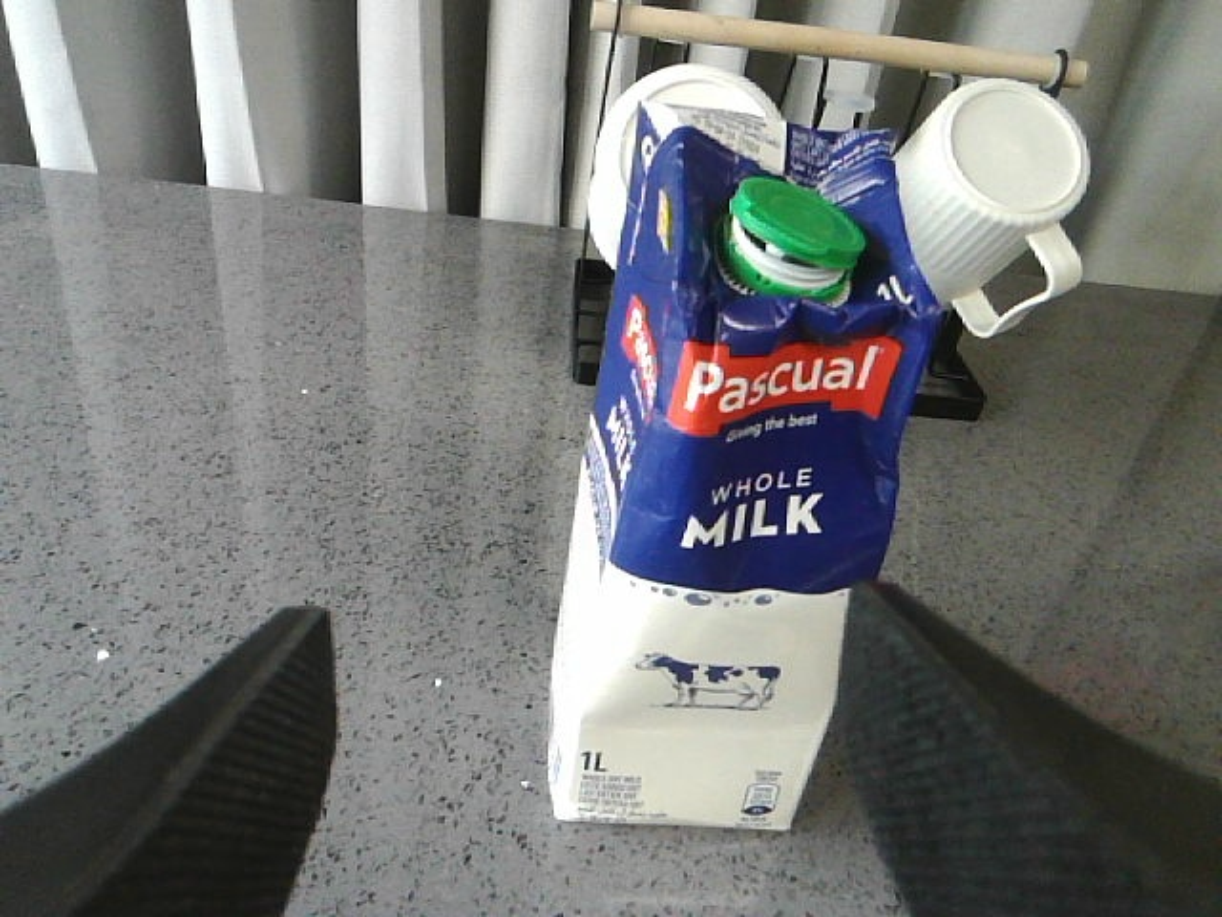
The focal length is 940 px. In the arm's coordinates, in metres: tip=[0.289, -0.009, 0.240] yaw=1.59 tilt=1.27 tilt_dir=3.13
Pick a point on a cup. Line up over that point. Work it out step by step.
Cup: pixel (995, 167)
Where the gripper would land: below the image
Offset right in the image ≈ 0.178 m
Offset up in the image ≈ 0.328 m
Image right, in the arm's axes = (cos(yaw), sin(yaw)) = (cos(1.59), sin(1.59)) = (-0.019, 1.000)
Image up, in the arm's axes = (-sin(yaw), cos(yaw)) = (-1.000, -0.019)
Move = offset right × image right + offset up × image up = 0.178 × (-0.019, 1.000) + 0.328 × (-1.000, -0.019) = (-0.331, 0.172) m
Target = tip + move = (0.289, -0.009) + (-0.331, 0.172) = (-0.042, 0.163) m
Length of the move = √((-0.331)² + 0.172²) = 0.373 m
Lined up before the move (within 0.02 m)? 0.373 ≥ 0.02, so no
